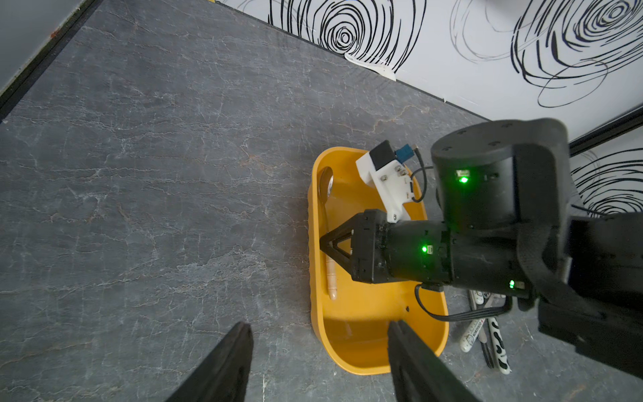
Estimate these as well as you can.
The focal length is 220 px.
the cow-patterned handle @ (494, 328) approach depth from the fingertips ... 16.9 cm
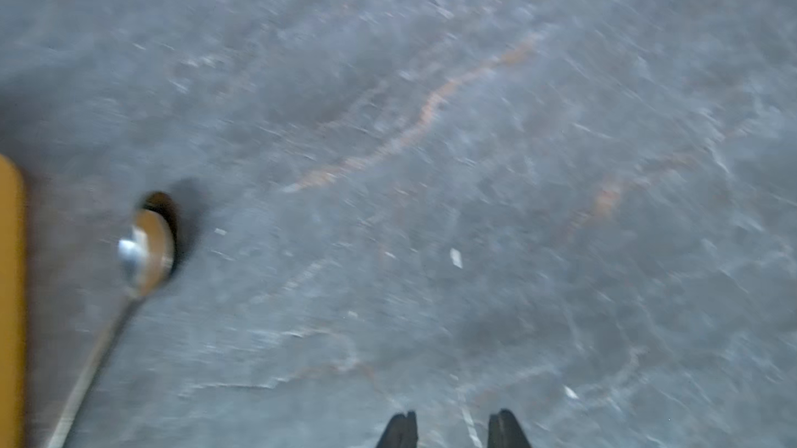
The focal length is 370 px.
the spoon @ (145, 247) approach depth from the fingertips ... 11.3 cm
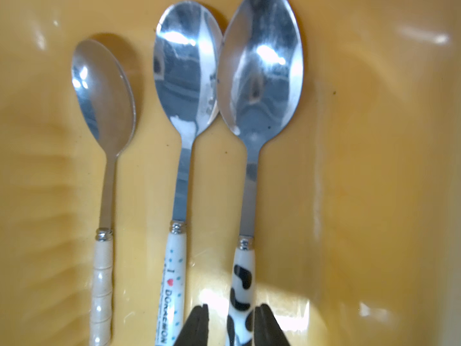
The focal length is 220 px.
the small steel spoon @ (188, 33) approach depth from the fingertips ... 4.7 cm
